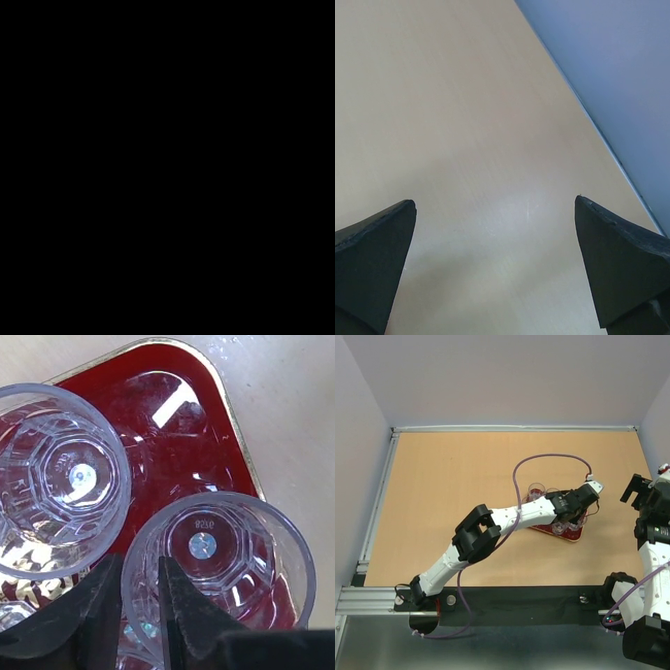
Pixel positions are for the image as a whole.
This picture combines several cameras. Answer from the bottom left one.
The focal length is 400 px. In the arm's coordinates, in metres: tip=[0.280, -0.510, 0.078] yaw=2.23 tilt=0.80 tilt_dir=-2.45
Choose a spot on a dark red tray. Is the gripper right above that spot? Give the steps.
Dark red tray: pixel (220, 436)
Going straight down, the gripper lands at: (148, 540)
Offset right in the picture ≈ 0.036 m
Offset up in the picture ≈ 0.051 m
Picture right, in the arm's axes = (cos(yaw), sin(yaw)) = (cos(2.23), sin(2.23)) = (-0.612, 0.790)
Picture up, in the arm's axes = (-sin(yaw), cos(yaw)) = (-0.790, -0.612)
Move = offset right × picture right + offset up × picture up = 0.036 × (-0.612, 0.790) + 0.051 × (-0.790, -0.612) = (-0.062, -0.003) m
New position = tip + move = (0.280, -0.510) + (-0.062, -0.003) = (0.218, -0.513) m
Length of the move = √((-0.062)² + (-0.003)²) = 0.062 m
Lined up (within 0.02 m)? 0.062 ≥ 0.02, so no
